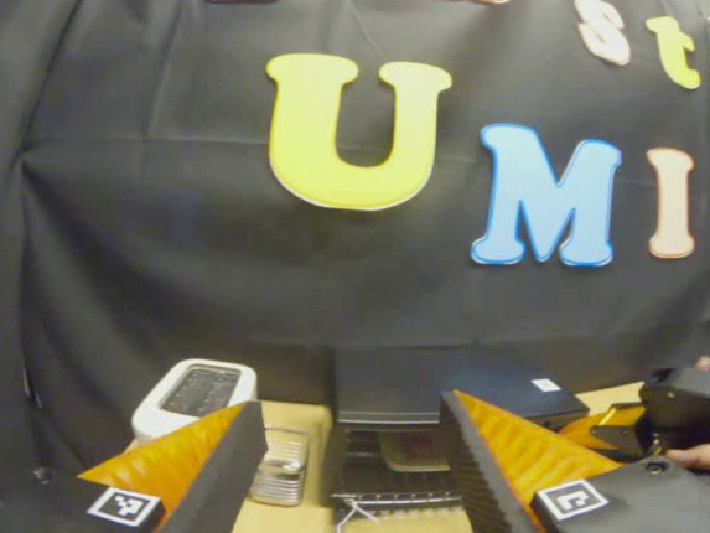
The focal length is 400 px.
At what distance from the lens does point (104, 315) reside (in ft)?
2.258

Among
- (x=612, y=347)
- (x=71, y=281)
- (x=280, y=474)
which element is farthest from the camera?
(x=612, y=347)

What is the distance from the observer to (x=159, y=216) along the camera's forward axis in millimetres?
661

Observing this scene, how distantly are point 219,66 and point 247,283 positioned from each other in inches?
18.64

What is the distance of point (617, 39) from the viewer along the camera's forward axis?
2.245 ft

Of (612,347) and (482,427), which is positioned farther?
(612,347)

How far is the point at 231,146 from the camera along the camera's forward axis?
65.7 cm

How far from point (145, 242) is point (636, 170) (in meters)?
1.074

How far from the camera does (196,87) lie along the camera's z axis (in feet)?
2.064

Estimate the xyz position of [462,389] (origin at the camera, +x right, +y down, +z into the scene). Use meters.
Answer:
(0.146, 0.192, 0.500)

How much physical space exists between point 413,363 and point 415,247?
246 mm

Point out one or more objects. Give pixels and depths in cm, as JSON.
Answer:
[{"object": "black electric oven", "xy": [459, 382], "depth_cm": 52.7}, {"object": "small metal rack", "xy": [285, 469], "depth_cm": 45.4}, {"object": "white toaster", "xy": [191, 389], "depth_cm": 50.0}]

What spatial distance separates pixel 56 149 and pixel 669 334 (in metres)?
1.544

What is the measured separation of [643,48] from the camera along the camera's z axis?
0.690m

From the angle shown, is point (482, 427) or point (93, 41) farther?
point (93, 41)

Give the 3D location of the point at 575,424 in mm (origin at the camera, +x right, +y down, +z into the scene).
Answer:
(291, 245, 429)

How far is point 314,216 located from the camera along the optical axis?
690 mm

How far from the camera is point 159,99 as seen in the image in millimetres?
619
